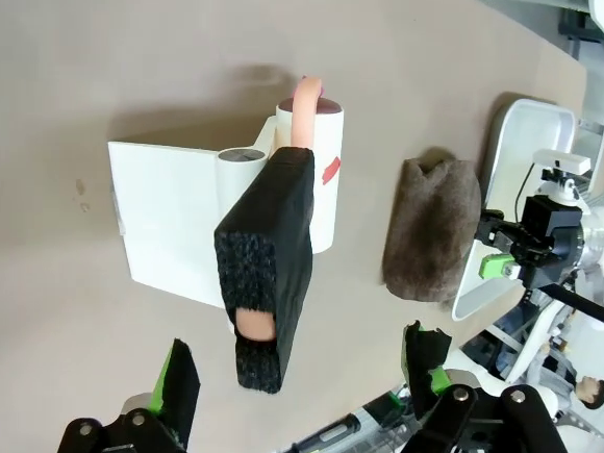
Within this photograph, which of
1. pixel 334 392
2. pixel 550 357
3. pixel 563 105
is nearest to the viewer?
pixel 334 392

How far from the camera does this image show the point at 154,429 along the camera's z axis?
0.090 m

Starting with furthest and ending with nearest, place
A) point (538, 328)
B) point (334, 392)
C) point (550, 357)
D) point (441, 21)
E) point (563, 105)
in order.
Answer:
1. point (550, 357)
2. point (538, 328)
3. point (563, 105)
4. point (334, 392)
5. point (441, 21)

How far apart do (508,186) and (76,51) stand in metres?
0.581

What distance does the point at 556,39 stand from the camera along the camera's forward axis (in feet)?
7.685

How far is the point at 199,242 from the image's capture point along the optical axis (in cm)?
21.3

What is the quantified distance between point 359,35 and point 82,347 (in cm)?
33.0

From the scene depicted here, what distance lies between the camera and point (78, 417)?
26.7 centimetres

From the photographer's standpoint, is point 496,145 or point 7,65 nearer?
point 7,65

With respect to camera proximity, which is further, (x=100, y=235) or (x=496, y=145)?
(x=496, y=145)

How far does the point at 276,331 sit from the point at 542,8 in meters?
3.152

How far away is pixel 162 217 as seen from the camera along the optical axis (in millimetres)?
216

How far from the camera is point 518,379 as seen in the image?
1.971 m

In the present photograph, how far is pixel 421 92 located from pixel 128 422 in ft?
1.159

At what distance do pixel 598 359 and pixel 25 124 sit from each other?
432.6 centimetres

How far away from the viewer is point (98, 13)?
0.169 meters

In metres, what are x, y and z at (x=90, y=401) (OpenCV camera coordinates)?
(-0.188, 0.152, 0.270)

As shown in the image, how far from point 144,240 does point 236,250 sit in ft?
0.469

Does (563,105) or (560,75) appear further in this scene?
(563,105)

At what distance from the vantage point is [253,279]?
0.394ft

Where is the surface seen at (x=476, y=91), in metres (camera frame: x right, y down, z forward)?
(0.203, -0.160, 0.389)

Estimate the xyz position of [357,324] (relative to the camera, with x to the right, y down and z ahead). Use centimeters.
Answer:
(6.8, 11.9, 44.3)

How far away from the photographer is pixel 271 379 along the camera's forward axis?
0.142 metres
